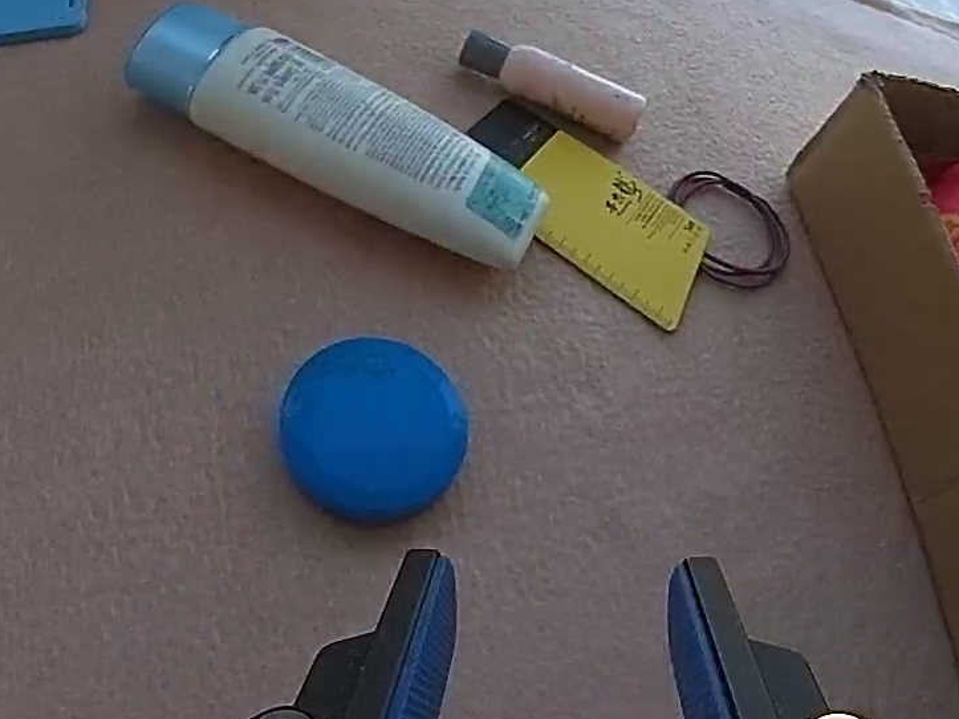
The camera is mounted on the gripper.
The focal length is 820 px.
### Give me the width of the round blue lid at (369, 421), please. Reply in plain English.
49 millimeters

### What's the distance from my viewpoint to the bottle at (251, 86)? Reply in plain English.
224 millimeters or so.

